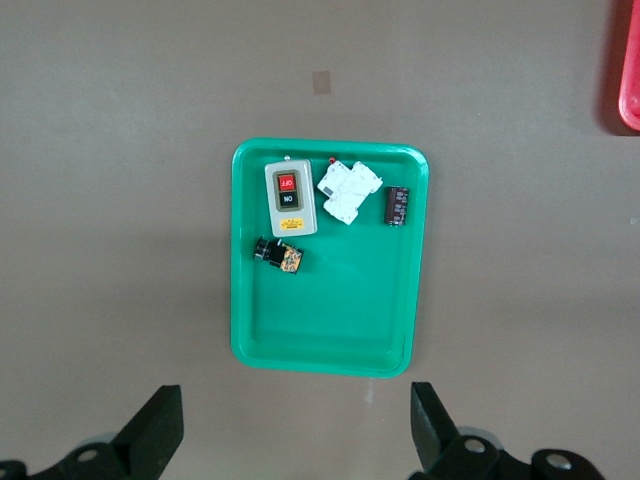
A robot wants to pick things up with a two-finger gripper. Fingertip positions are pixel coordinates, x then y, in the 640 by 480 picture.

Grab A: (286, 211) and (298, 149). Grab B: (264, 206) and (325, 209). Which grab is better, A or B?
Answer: B

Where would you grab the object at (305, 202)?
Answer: [[265, 200], [323, 194]]

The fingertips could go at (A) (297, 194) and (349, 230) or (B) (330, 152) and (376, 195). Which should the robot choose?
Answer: B

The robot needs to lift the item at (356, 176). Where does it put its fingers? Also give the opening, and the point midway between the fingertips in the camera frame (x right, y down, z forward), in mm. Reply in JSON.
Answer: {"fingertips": [[322, 168], [377, 198]], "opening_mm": 87, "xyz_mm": [37, -84, 533]}

